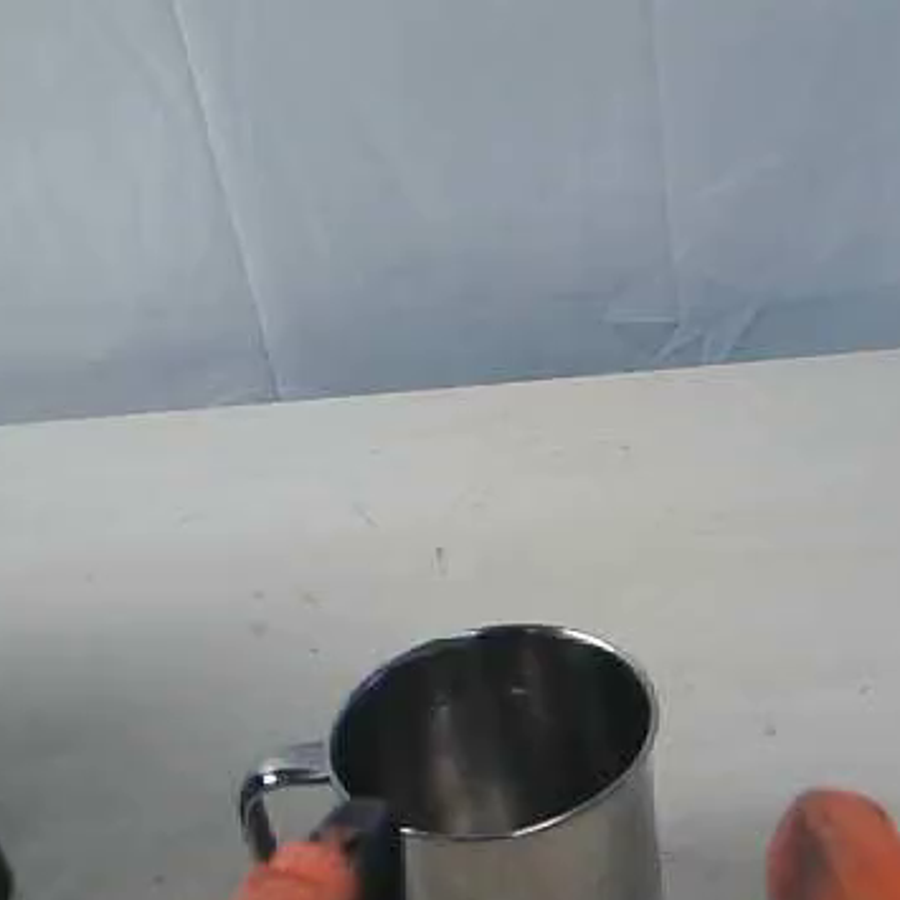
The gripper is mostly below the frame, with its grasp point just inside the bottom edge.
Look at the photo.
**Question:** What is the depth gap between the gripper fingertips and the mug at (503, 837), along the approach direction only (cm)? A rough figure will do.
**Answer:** The gripper's remaining advance to be level with the mug at (503, 837) is 14 centimetres.

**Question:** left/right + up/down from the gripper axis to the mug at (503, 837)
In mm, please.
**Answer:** The sideways and vertical offset from the gripper's axis to the mug at (503, 837) is 22 millimetres left and 85 millimetres down.

